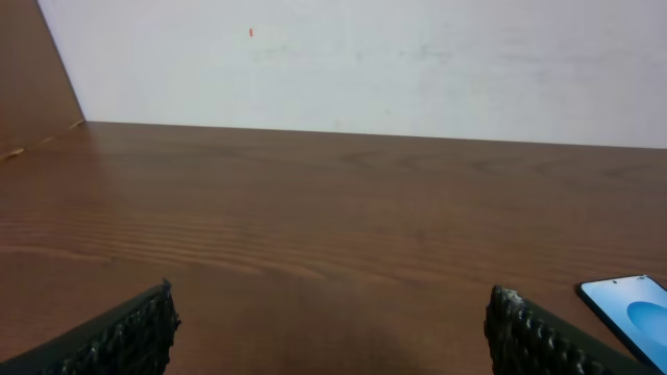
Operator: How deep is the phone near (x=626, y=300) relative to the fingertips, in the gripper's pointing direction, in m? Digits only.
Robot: 0.148
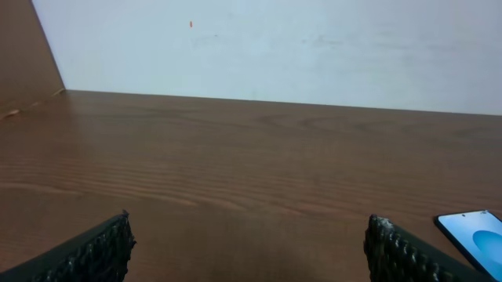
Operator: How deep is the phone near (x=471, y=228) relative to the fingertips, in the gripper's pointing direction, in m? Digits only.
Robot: 0.146
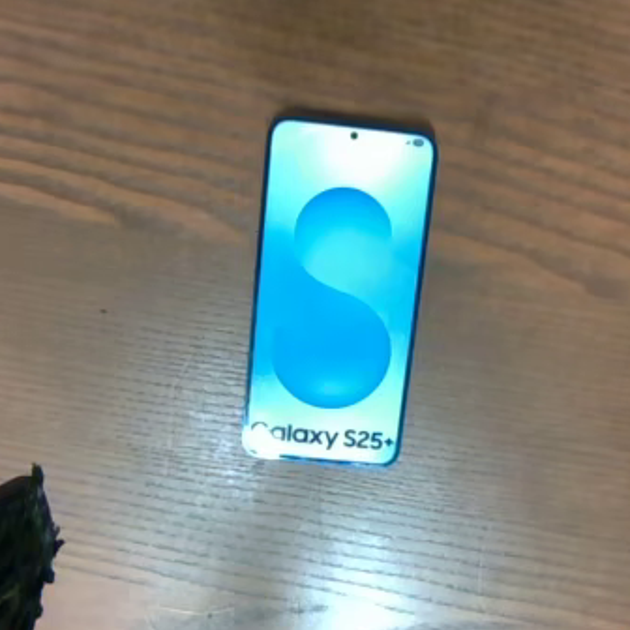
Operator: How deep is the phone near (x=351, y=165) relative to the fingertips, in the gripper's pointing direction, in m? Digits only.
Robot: 0.196
